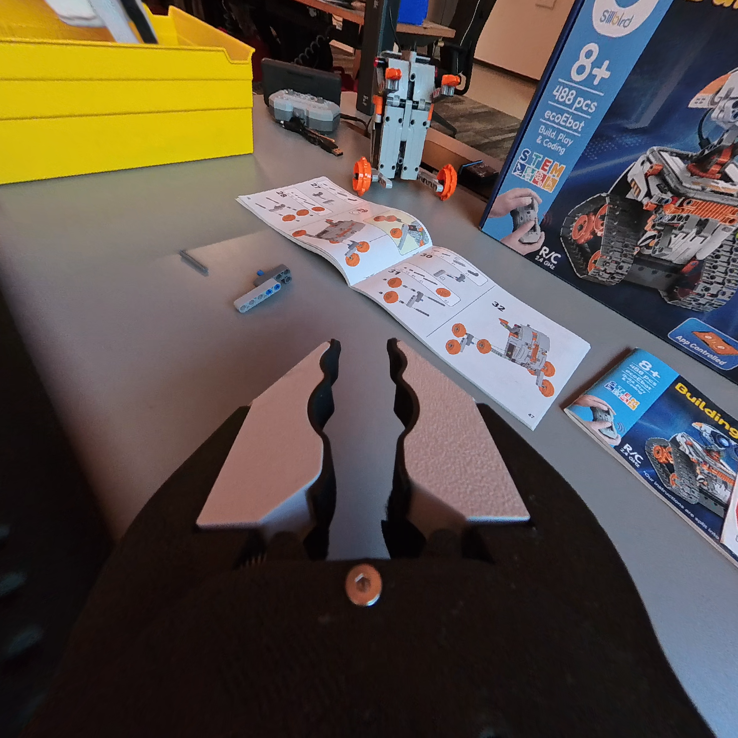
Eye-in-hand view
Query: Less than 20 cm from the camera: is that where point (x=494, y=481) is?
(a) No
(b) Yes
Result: b
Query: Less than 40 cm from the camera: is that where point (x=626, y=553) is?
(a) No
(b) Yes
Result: b
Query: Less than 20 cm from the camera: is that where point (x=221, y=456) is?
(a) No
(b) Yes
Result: b
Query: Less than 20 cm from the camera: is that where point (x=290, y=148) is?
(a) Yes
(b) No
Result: b
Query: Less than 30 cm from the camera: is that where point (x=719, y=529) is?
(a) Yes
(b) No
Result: a
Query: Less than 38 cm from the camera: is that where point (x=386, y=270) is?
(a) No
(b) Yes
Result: b
